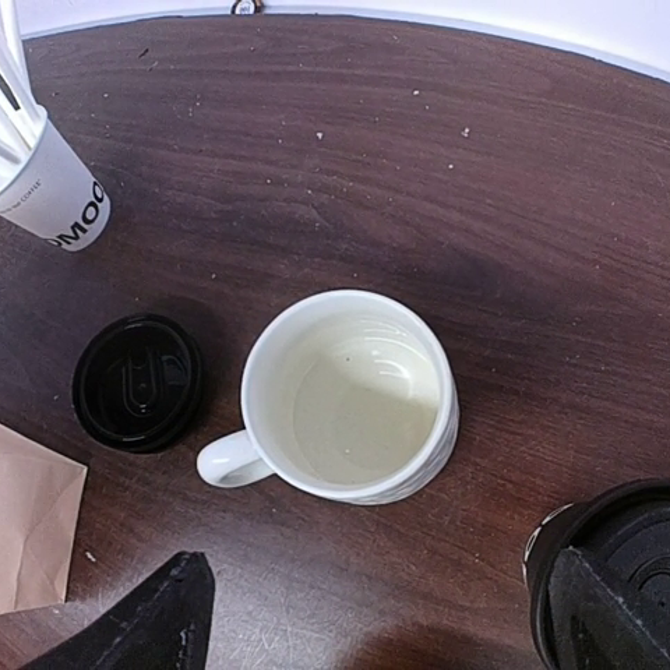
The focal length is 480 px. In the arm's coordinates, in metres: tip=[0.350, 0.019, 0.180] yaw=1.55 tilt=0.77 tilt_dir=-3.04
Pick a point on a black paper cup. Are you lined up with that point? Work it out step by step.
Black paper cup: pixel (663, 533)
Spot straight below the gripper: (417, 532)
Gap right in the picture ≈ 0.089 m
Gap up in the picture ≈ -0.001 m
Picture right, in the arm's axes = (cos(yaw), sin(yaw)) = (cos(1.55), sin(1.55)) = (0.021, 1.000)
Picture up, in the arm's axes = (-sin(yaw), cos(yaw)) = (-1.000, 0.021)
Move = gap right × picture right + gap up × picture up = 0.089 × (0.021, 1.000) + (-0.001) × (-1.000, 0.021) = (0.003, 0.089) m
Goal = tip + move = (0.350, 0.019) + (0.003, 0.089) = (0.353, 0.108) m
Length of the move = √(0.003² + 0.089²) = 0.089 m
Lined up (within 0.02 m)? 0.089 ≥ 0.02, so no
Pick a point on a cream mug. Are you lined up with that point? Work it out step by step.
Cream mug: pixel (349, 394)
Spot straight below the gripper: (417, 532)
Gap right in the picture ≈ -0.037 m
Gap up in the picture ≈ 0.079 m
Picture right, in the arm's axes = (cos(yaw), sin(yaw)) = (cos(1.55), sin(1.55)) = (0.021, 1.000)
Picture up, in the arm's axes = (-sin(yaw), cos(yaw)) = (-1.000, 0.021)
Move = gap right × picture right + gap up × picture up = -0.037 × (0.021, 1.000) + 0.079 × (-1.000, 0.021) = (-0.080, -0.035) m
Goal = tip + move = (0.350, 0.019) + (-0.080, -0.035) = (0.270, -0.016) m
Length of the move = √((-0.080)² + (-0.035)²) = 0.087 m
Lined up (within 0.02 m)? 0.087 ≥ 0.02, so no
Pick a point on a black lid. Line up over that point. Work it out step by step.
Black lid: pixel (138, 370)
Spot straight below the gripper: (417, 532)
Gap right in the picture ≈ -0.174 m
Gap up in the picture ≈ 0.094 m
Picture right, in the arm's axes = (cos(yaw), sin(yaw)) = (cos(1.55), sin(1.55)) = (0.021, 1.000)
Picture up, in the arm's axes = (-sin(yaw), cos(yaw)) = (-1.000, 0.021)
Move = gap right × picture right + gap up × picture up = -0.174 × (0.021, 1.000) + 0.094 × (-1.000, 0.021) = (-0.098, -0.172) m
Goal = tip + move = (0.350, 0.019) + (-0.098, -0.172) = (0.252, -0.153) m
Length of the move = √((-0.098)² + (-0.172)²) = 0.198 m
Lined up to begin with (within 0.02 m)? 0.198 ≥ 0.02, so no
